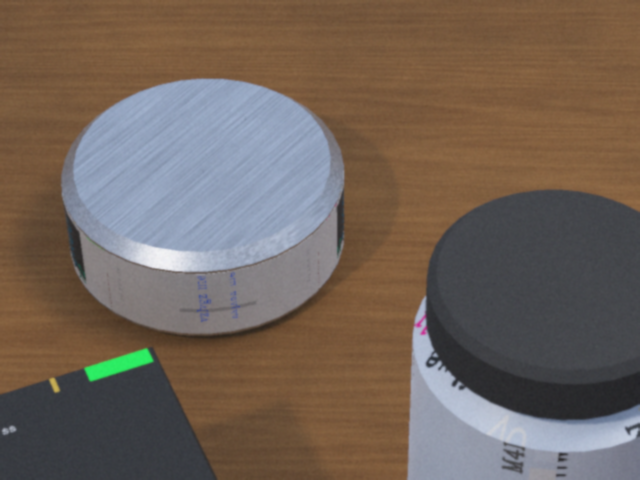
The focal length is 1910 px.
Between the spot at (x=106, y=378) and the can at (x=204, y=206), the one closer to the camera is the spot at (x=106, y=378).
From the lens, the spot at (x=139, y=455) is about 18 inches away.
Between the spot at (x=183, y=443) and the spot at (x=250, y=311), the one more in the foreground is the spot at (x=183, y=443).
Measured from the camera, the closer of the spot at (x=70, y=453) and the spot at (x=235, y=204) is the spot at (x=70, y=453).
The spot at (x=571, y=237) appears at a camera distance of 16 inches.
